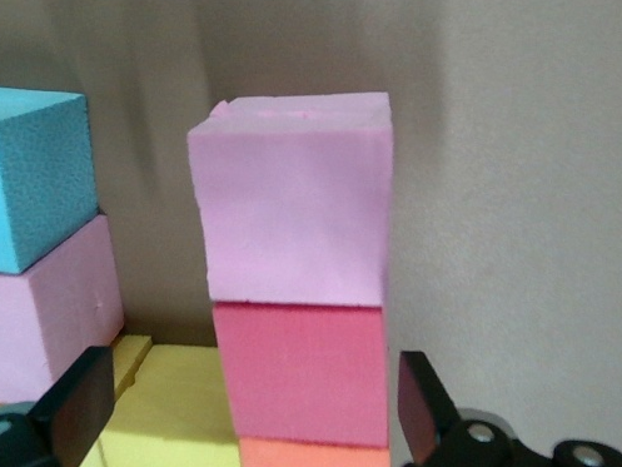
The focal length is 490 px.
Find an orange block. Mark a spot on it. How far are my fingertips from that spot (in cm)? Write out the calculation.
Where the fingertips would meet: pixel (257, 375), depth ≈ 16.4 cm
Orange block: pixel (272, 462), depth ≈ 18.9 cm
Forward = object depth - fingertip depth = 18.9 - 16.4 = 2.5 cm
Right of the fingertips ≈ 0.4 cm
Down from the fingertips ≈ 4.4 cm
Total distance = sqrt(forward^2 + right^2 + down^2) = sqrt(2.5^2 + 0.4^2 + 4.4^2) = 5.1 cm
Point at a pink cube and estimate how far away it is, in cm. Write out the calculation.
Pixel: (304, 367)
Opposite edges: (224, 372), (386, 378)
Size in pixels = sqrt((386 - 224)^2 + (378 - 372)^2) = 162 px
Actual size ≈ 5.7 cm
Distance = focal length * actual size / size in pixels = 490 * 5.7 / 162 = 17.2 cm
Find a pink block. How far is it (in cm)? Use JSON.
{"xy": [1, 336], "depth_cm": 19.6}
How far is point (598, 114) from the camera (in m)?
0.179
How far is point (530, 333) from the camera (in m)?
0.216
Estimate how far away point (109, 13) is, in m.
0.199
